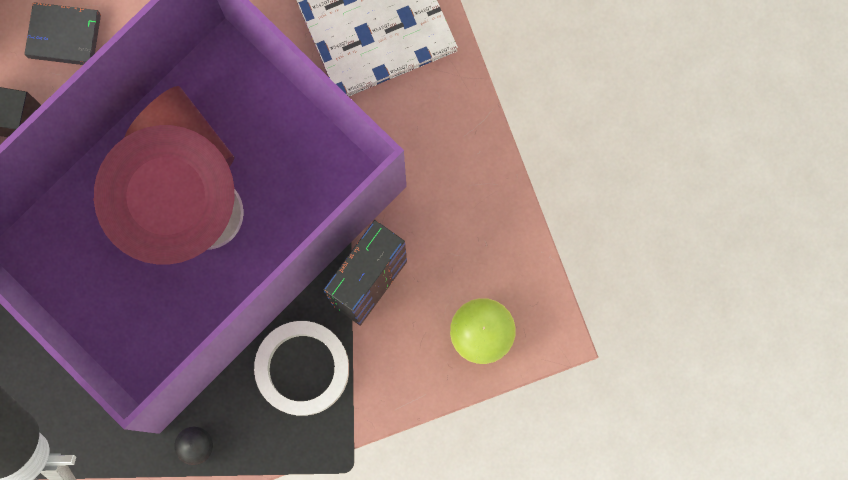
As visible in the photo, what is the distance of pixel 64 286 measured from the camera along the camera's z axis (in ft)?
6.16

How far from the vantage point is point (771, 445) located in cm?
258.4

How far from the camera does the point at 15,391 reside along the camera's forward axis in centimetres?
186.4

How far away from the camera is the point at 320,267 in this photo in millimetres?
1849

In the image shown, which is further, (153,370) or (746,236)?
(746,236)

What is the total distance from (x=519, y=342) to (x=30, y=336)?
22.09 inches

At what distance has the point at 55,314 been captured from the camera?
1.87 meters

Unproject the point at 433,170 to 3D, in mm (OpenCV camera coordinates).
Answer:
(11, -81, 1898)

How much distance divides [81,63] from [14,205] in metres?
0.19

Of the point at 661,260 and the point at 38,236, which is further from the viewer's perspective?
the point at 661,260

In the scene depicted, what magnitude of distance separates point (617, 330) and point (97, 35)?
41.39 inches

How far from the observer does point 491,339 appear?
71.06 inches

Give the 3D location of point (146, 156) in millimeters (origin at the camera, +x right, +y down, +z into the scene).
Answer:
(-306, -92, 1797)

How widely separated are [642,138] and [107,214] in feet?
3.69

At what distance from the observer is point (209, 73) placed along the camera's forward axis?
191.1 centimetres

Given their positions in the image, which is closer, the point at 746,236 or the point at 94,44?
the point at 94,44

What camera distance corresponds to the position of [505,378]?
186.5cm

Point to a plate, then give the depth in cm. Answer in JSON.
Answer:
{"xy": [164, 194], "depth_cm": 179.6}
